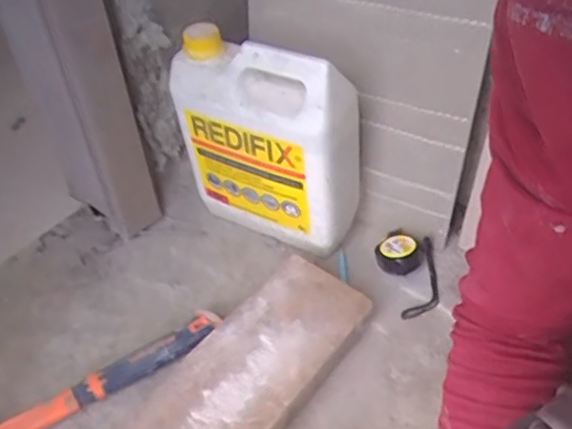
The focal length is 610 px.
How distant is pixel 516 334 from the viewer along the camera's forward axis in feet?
1.204

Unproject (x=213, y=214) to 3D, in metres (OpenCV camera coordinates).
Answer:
(-0.100, 0.001, 0.849)

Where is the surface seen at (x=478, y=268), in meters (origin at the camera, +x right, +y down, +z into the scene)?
(0.120, 0.033, 0.380)

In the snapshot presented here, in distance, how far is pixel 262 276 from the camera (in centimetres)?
78.0

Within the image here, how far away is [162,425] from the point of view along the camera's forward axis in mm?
580

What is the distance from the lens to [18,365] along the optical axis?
27.42 inches

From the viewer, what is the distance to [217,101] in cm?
70.1

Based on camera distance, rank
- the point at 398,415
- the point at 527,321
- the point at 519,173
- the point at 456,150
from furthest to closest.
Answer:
1. the point at 456,150
2. the point at 398,415
3. the point at 527,321
4. the point at 519,173

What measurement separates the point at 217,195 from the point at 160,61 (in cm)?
18.3

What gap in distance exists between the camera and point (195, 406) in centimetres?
59.0

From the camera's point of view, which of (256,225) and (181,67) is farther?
(256,225)

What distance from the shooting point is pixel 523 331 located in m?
0.363

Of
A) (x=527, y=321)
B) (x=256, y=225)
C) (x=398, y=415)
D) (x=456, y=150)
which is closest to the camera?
(x=527, y=321)

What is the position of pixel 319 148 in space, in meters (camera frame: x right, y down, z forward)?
(0.036, -0.071, 0.653)

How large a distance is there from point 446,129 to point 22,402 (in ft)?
1.822

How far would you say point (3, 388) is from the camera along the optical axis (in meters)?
0.677

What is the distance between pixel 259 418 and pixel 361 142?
1.128ft

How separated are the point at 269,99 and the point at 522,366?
410 millimetres

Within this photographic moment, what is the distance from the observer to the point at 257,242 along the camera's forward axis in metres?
0.820

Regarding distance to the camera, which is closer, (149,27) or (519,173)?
(519,173)

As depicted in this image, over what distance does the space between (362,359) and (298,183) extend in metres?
0.209

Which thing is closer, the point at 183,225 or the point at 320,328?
the point at 320,328

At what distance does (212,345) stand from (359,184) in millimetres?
273
